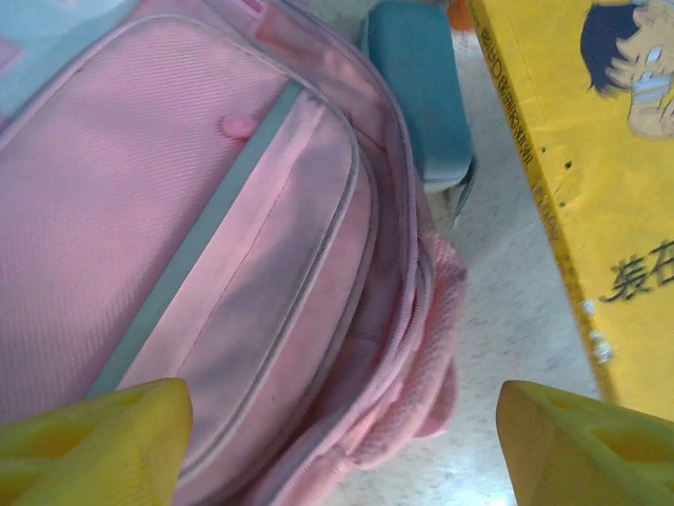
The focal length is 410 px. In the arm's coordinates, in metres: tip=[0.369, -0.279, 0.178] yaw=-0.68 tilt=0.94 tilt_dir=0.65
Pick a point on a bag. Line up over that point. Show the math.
Bag: at (216, 224)
Going straight down, the gripper lands at: (273, 420)
Gap right in the picture ~ -0.035 m
Gap up in the picture ~ 0.080 m
Picture right, in the arm's axes = (cos(yaw), sin(yaw)) = (cos(-0.68), sin(-0.68)) = (0.778, -0.629)
Picture up, in the arm's axes = (-sin(yaw), cos(yaw)) = (0.629, 0.778)
Move = gap right * picture right + gap up * picture up = -0.035 * (0.778, -0.629) + 0.080 * (0.629, 0.778) = (0.023, 0.084) m
New position = tip + move = (0.369, -0.279) + (0.023, 0.084) = (0.392, -0.195) m
Length of the move = sqrt(0.023**2 + 0.084**2) = 0.087 m
Lined up to begin with (within 0.02 m)? 0.087 >= 0.02, so no
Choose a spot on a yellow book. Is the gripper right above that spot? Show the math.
Yellow book: at (581, 69)
Going straight down, the gripper lands at: (273, 420)
Gap right in the picture ~ 0.094 m
Gap up in the picture ~ 0.124 m
Picture right, in the arm's axes = (cos(yaw), sin(yaw)) = (cos(-0.68), sin(-0.68)) = (0.778, -0.629)
Picture up, in the arm's axes = (-sin(yaw), cos(yaw)) = (0.629, 0.778)
Move = gap right * picture right + gap up * picture up = 0.094 * (0.778, -0.629) + 0.124 * (0.629, 0.778) = (0.151, 0.037) m
New position = tip + move = (0.369, -0.279) + (0.151, 0.037) = (0.520, -0.242) m
Length of the move = sqrt(0.151**2 + 0.037**2) = 0.155 m
Lined up (within 0.02 m)? 0.155 >= 0.02, so no
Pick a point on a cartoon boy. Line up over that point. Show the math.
Cartoon boy: at (628, 37)
Going straight down, the gripper lands at: (273, 420)
Gap right in the picture ~ 0.109 m
Gap up in the picture ~ 0.133 m
Picture right, in the arm's axes = (cos(yaw), sin(yaw)) = (cos(-0.68), sin(-0.68)) = (0.778, -0.629)
Picture up, in the arm's axes = (-sin(yaw), cos(yaw)) = (0.629, 0.778)
Move = gap right * picture right + gap up * picture up = 0.109 * (0.778, -0.629) + 0.133 * (0.629, 0.778) = (0.168, 0.035) m
New position = tip + move = (0.369, -0.279) + (0.168, 0.035) = (0.537, -0.244) m
Length of the move = sqrt(0.168**2 + 0.035**2) = 0.172 m
Lined up to begin with (within 0.02 m)? 0.172 >= 0.02, so no
